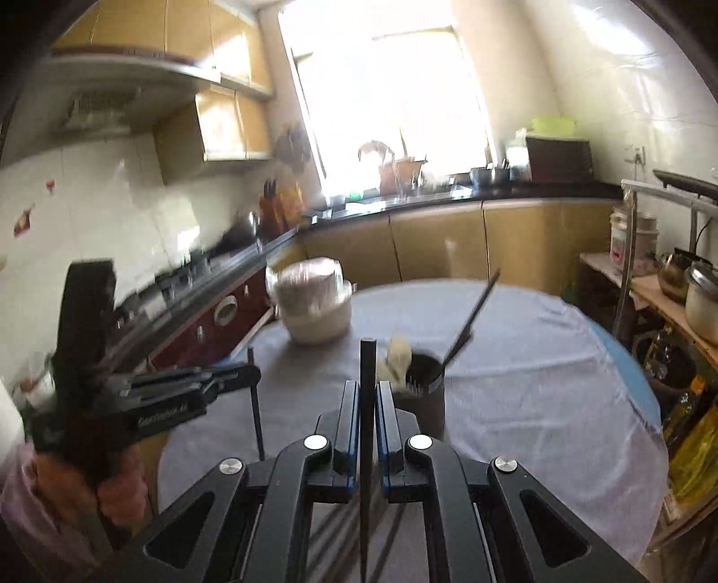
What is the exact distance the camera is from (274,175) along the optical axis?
162.6 cm

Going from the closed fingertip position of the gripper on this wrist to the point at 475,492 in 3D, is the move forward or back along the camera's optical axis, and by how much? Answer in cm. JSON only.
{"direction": "back", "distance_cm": 6.3}

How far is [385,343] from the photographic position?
1.817ft

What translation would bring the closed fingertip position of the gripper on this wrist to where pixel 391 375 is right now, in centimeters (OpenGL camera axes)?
(3.1, -3.1, -18.2)

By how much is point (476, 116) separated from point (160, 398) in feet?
6.525

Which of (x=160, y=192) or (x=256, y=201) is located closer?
(x=160, y=192)

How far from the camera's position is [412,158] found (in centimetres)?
152.9

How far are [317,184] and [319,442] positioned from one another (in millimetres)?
1844

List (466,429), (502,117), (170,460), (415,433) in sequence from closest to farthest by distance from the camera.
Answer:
1. (415,433)
2. (466,429)
3. (170,460)
4. (502,117)

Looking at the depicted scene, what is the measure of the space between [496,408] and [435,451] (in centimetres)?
32.4

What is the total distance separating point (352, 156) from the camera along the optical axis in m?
1.600

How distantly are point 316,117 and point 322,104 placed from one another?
10.6cm

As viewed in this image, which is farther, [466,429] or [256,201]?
[256,201]

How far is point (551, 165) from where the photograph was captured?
101.3 cm

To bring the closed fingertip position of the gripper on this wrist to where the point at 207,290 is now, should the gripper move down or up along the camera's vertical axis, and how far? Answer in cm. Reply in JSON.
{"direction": "up", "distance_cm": 10.6}

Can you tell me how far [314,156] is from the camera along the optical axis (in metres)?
1.564

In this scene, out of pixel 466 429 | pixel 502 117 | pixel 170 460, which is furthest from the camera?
pixel 502 117

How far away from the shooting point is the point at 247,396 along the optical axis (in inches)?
19.39

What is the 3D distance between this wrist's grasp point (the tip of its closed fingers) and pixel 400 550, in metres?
0.222

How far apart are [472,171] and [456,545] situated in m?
1.700

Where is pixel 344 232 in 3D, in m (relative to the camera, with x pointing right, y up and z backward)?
(-0.086, 0.385, -1.224)

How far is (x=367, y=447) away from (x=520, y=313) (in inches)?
20.96

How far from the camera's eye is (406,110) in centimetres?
138.9

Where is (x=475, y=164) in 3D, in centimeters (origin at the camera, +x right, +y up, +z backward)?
(73.2, 99.0, -149.5)

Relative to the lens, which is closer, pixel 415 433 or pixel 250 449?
pixel 415 433

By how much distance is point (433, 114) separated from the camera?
1.376 meters

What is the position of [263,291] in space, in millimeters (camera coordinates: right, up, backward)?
(-348, 88, -914)
